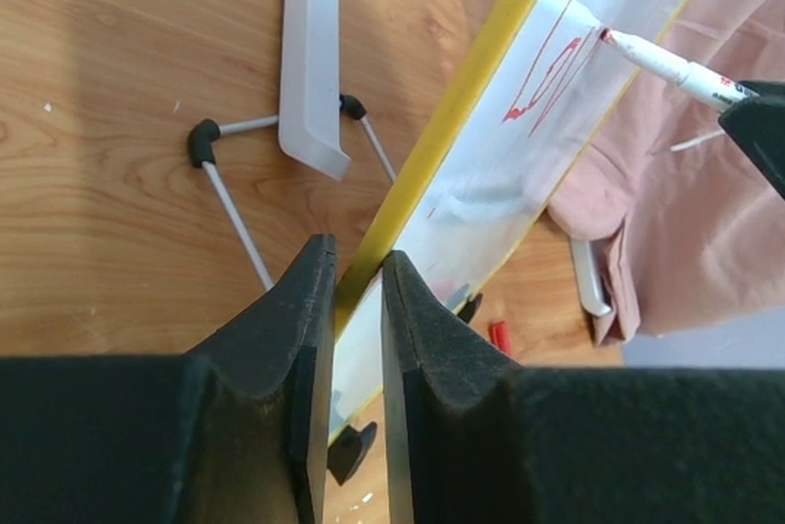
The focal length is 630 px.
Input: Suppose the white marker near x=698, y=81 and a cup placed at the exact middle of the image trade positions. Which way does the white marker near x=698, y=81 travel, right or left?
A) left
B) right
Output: A) left
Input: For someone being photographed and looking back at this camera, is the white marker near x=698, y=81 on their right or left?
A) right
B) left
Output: B) left
